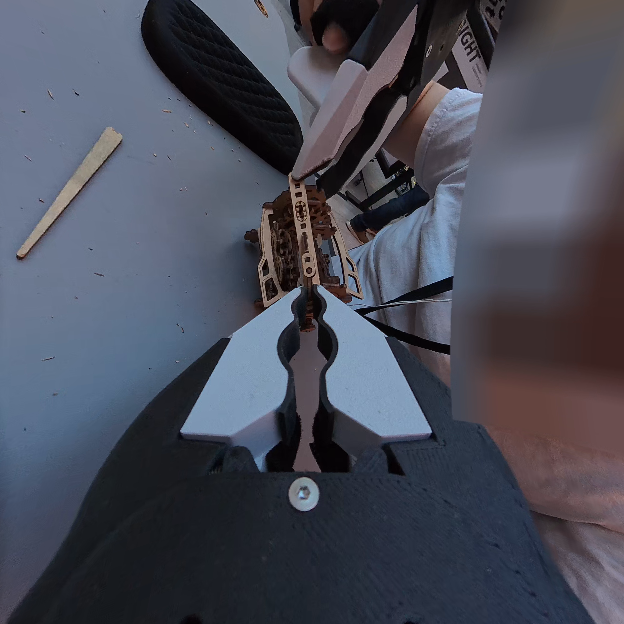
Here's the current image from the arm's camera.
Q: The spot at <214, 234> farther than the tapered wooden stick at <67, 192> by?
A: 6.7 centimeters.
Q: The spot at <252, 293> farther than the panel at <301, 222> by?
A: 4.3 centimeters.
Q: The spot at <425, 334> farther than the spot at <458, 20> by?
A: 13.4 centimeters.
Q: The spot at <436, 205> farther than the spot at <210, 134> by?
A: 10.8 centimeters.
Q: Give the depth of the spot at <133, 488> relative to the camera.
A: 5.5 centimeters.
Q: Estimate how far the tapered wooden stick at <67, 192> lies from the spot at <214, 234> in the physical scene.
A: 8.3 centimeters.
